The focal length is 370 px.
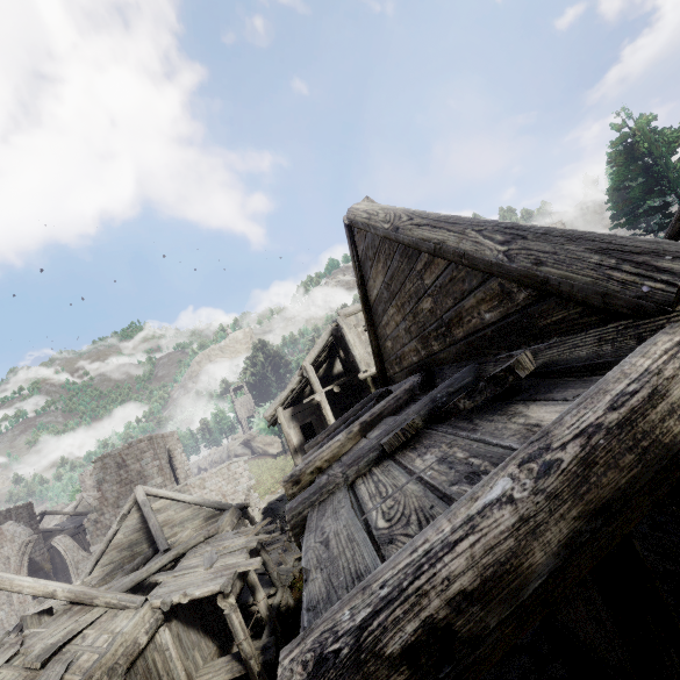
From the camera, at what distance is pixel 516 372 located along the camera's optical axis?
2242mm

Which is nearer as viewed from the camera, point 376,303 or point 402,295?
point 402,295

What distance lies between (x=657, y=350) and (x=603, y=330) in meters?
0.58

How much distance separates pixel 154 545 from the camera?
20.2 metres

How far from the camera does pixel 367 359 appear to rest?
16.5 meters

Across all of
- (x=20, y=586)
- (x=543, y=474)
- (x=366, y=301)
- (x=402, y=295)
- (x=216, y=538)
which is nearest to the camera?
(x=543, y=474)

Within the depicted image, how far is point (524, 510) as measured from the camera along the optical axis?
1.28 m

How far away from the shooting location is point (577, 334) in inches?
91.1

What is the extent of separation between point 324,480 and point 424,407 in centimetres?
118

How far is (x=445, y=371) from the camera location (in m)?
4.71

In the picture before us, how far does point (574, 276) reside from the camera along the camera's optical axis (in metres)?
2.12

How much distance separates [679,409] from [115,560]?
2634cm

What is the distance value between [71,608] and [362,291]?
13195 millimetres

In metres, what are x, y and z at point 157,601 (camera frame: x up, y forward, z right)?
(-8.29, 12.11, -5.79)

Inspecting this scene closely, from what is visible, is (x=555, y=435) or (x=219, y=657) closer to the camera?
(x=555, y=435)

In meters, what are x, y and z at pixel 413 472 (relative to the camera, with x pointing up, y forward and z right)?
(-0.90, 2.55, 0.50)

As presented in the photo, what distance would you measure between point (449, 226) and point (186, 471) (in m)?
35.5

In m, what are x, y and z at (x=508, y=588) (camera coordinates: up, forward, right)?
(-0.80, 1.20, 0.54)

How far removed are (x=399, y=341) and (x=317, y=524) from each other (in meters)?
4.35

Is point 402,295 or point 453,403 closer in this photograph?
point 453,403

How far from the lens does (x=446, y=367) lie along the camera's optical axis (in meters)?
4.75

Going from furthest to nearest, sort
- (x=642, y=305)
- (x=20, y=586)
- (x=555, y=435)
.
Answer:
(x=20, y=586)
(x=642, y=305)
(x=555, y=435)

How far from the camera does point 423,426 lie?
354cm
